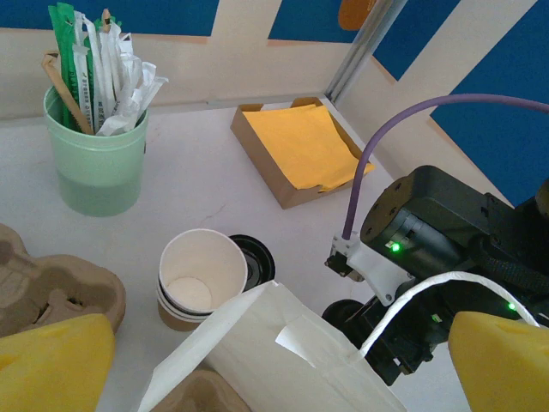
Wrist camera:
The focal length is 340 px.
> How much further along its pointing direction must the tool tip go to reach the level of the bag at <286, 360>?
Estimated 11.2 cm.
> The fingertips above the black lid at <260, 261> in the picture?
No.
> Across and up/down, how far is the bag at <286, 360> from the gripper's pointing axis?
Move the gripper 0.7 cm right and 14.8 cm down.
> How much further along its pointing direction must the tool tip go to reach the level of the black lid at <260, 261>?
Estimated 32.9 cm.
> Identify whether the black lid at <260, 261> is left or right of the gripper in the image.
left
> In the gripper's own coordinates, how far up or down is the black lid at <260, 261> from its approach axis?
You'd move 20.7 cm down.
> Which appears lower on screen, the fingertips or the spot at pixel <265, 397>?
In the image, the spot at pixel <265, 397> appears lower than the fingertips.
